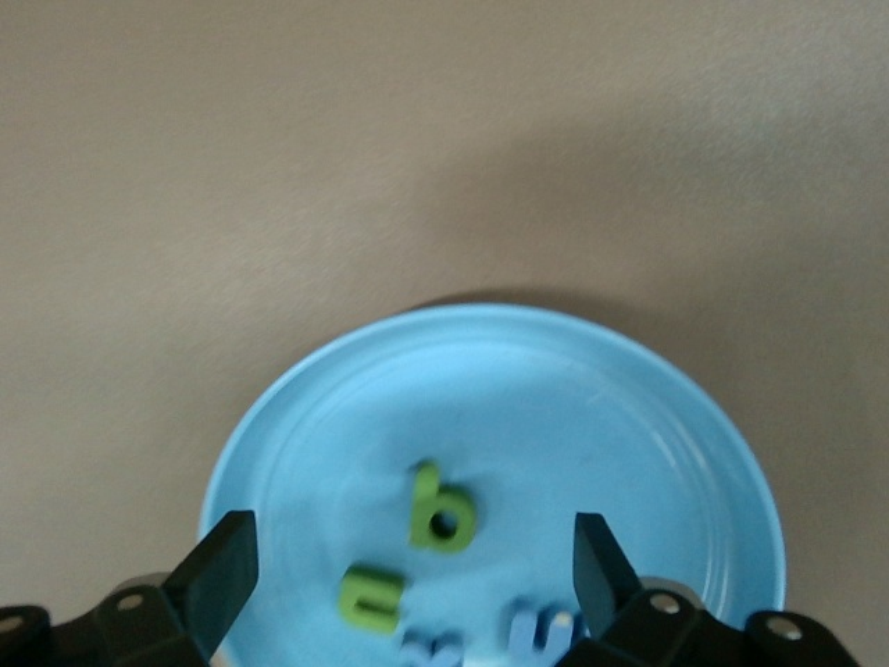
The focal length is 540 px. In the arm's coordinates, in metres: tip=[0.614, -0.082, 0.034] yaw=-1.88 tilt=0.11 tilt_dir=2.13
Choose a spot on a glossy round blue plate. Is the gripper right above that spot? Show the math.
Glossy round blue plate: at (667, 417)
Spot straight below the gripper: (425, 500)
Error right in the image ≈ 0.082 m
Error up in the image ≈ 0.032 m
Image right, in the arm's axes = (cos(yaw), sin(yaw)) = (cos(-1.88), sin(-1.88)) = (-0.304, -0.953)
Image up, in the arm's axes = (-sin(yaw), cos(yaw)) = (0.953, -0.304)
Move = error right × image right + error up × image up = 0.082 × (-0.304, -0.953) + 0.032 × (0.953, -0.304) = (0.006, -0.088) m
New position = tip + move = (0.614, -0.082) + (0.006, -0.088) = (0.620, -0.170) m
Distance to move = √(0.006² + (-0.088)²) = 0.088 m
Lined up (within 0.02 m)? 0.088 ≥ 0.02, so no
